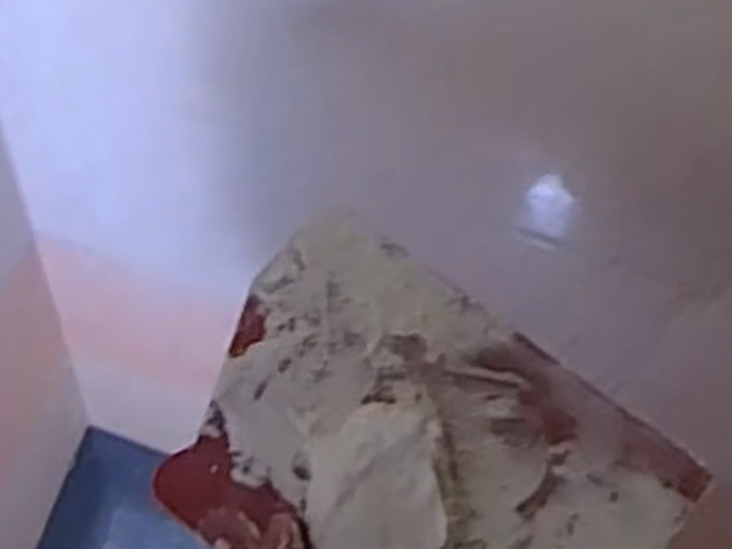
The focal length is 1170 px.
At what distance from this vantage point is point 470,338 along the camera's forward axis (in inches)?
17.65

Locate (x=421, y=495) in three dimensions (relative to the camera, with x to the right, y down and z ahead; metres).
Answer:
(0.019, 0.077, 0.409)

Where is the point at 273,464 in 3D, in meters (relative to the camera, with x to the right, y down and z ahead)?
(-0.034, 0.069, 0.425)

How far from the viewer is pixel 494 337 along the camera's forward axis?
44.9cm

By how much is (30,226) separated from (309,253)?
0.52 m

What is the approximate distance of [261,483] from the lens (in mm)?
422

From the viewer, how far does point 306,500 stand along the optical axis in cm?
42.0

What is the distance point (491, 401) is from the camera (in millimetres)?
439

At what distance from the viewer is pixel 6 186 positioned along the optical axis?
0.83 meters

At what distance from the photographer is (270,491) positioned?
1.382ft

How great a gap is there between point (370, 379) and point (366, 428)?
25mm

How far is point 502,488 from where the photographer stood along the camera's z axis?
0.42 meters

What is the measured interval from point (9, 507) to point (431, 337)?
0.86 m

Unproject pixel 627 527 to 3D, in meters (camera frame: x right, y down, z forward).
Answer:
(0.092, 0.090, 0.425)

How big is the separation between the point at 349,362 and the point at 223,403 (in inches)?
1.96

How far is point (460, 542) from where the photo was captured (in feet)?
1.37

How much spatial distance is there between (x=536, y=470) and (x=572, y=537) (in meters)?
0.03
